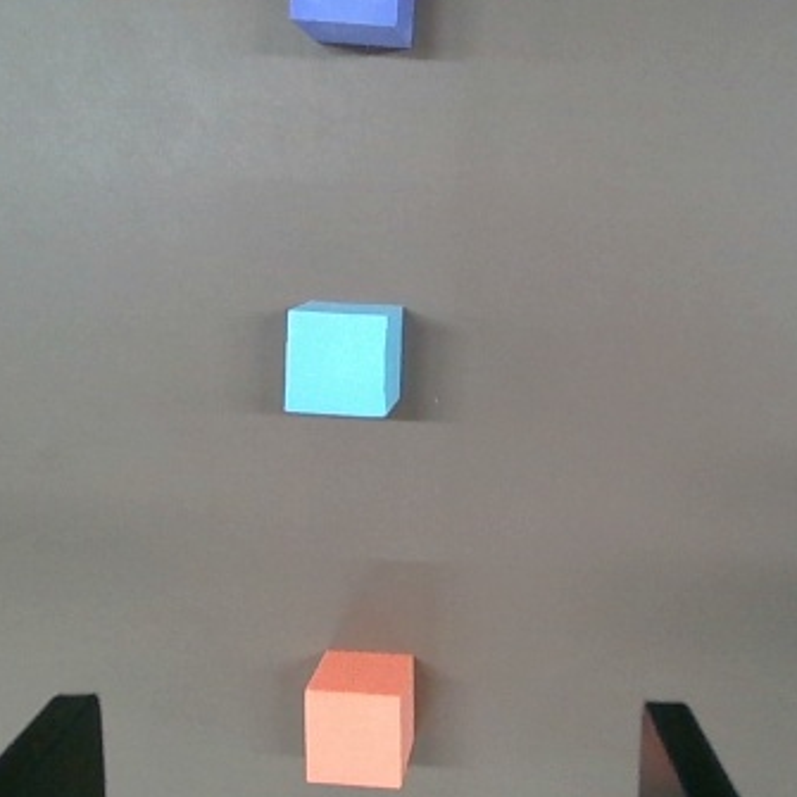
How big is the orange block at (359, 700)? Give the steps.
Physical size: about 8.3 cm
Edges: (359, 653), (359, 786)
Size in pixels = 786 - 653 = 133 px
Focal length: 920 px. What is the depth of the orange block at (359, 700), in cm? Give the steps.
Distance = focal length * physical size / size in pixels = 920 * 8.3 / 133 = 57.4 cm
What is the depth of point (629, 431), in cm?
58.1
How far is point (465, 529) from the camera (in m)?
0.602
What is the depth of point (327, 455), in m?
0.603
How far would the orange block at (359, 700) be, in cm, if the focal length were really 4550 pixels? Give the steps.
Distance = focal length * physical size / size in pixels = 4550 * 8.3 / 133 = 283.9 cm
